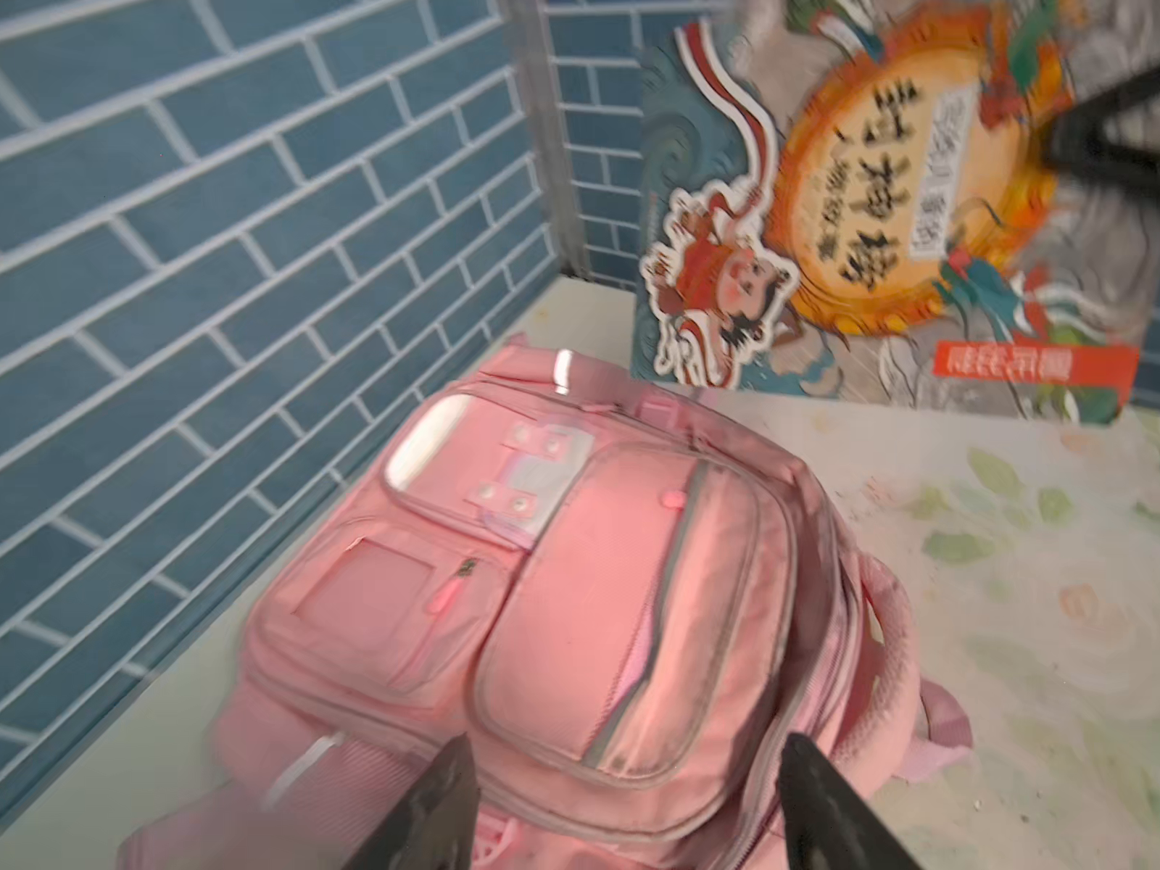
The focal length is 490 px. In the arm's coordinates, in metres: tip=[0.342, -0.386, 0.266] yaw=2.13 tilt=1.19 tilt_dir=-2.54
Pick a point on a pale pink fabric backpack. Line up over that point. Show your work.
Pale pink fabric backpack: at (586, 584)
Spot straight below the gripper: (667, 849)
Gap right in the picture ≈ -0.048 m
Gap up in the picture ≈ 0.136 m
Picture right, in the arm's axes = (cos(yaw), sin(yaw)) = (cos(2.13), sin(2.13)) = (-0.531, 0.848)
Picture up, in the arm's axes = (-sin(yaw), cos(yaw)) = (-0.848, -0.531)
Move = gap right × picture right + gap up × picture up = -0.048 × (-0.531, 0.848) + 0.136 × (-0.848, -0.531) = (-0.090, -0.113) m
Target = tip + move = (0.342, -0.386) + (-0.090, -0.113) = (0.252, -0.499) m
Distance to move = √((-0.090)² + (-0.113)²) = 0.144 m
Lined up already (within 0.02 m)? 0.144 ≥ 0.02, so no
